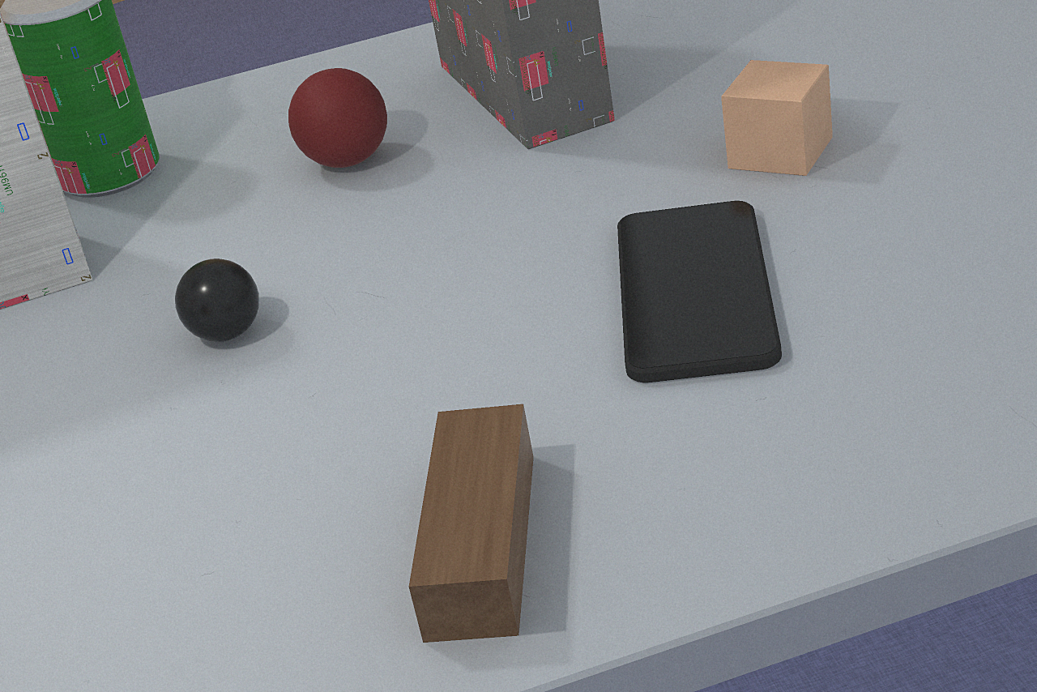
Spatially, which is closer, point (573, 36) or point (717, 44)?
point (573, 36)

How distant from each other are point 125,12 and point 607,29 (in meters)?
2.746

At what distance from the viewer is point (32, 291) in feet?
3.010

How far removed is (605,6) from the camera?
3.756ft

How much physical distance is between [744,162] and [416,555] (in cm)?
37.0

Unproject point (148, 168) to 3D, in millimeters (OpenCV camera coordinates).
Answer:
(-231, -111, 1024)

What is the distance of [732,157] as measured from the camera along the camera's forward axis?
91.5 cm

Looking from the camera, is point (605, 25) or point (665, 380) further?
point (605, 25)

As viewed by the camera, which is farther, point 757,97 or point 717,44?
point 717,44

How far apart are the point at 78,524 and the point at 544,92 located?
0.387 meters

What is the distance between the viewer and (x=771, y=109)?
88.6cm

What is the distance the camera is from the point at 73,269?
3.017ft

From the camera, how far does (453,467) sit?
0.681 meters

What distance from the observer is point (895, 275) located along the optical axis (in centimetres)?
80.4

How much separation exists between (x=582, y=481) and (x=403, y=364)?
13.9 centimetres

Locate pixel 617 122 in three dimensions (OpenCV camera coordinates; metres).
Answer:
(0.060, -0.135, 0.991)

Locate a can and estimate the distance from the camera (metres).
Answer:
[83, 93], 0.977 metres

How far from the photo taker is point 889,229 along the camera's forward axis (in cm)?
84.0

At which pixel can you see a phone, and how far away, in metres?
(695,293), 0.803 metres
